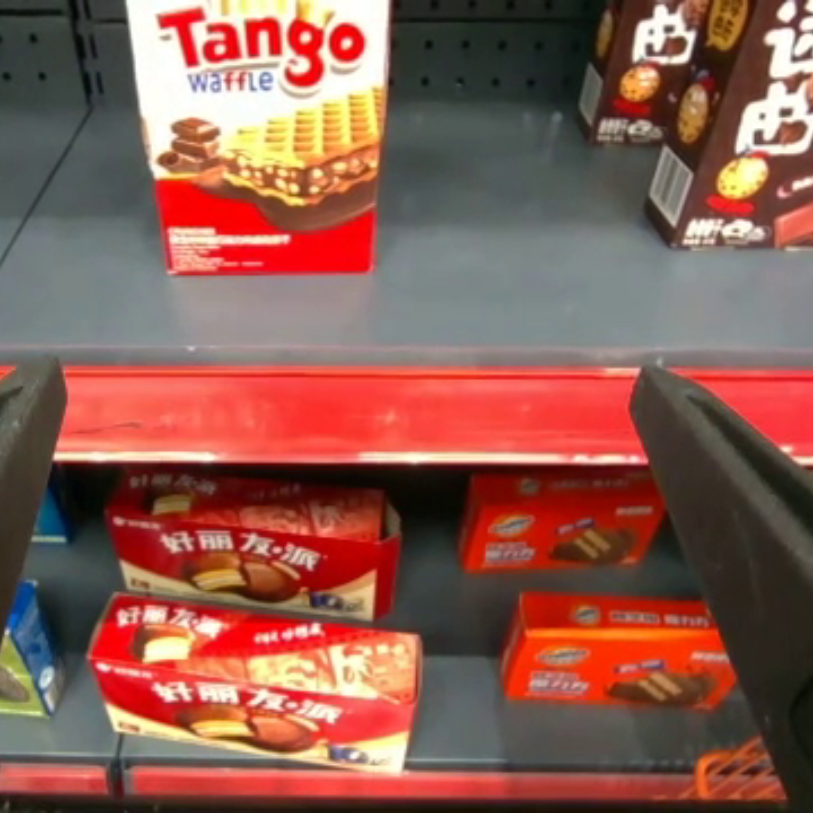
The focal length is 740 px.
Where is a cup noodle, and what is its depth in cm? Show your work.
Pixel: (283, 545)
Edges: (109, 523), (398, 558)
Size in pixels = sqrt((398 - 109)^2 + (558 - 523)^2) = 291 px
Actual size: about 24.6 cm
Depth = focal length * actual size / size in pixels = 740 * 24.6 / 291 = 62.6 cm
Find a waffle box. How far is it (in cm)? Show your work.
Pixel: (222, 678)
Edges: (88, 657), (414, 707)
Size in pixels = sqrt((414 - 88)^2 + (707 - 657)^2) = 330 px
Actual size: about 23.2 cm
Depth = focal length * actual size / size in pixels = 740 * 23.2 / 330 = 52.0 cm
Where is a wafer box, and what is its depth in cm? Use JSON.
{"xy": [599, 651], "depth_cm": 55.2}
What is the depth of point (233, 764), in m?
0.574
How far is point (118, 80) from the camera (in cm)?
49.7
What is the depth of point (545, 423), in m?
0.297
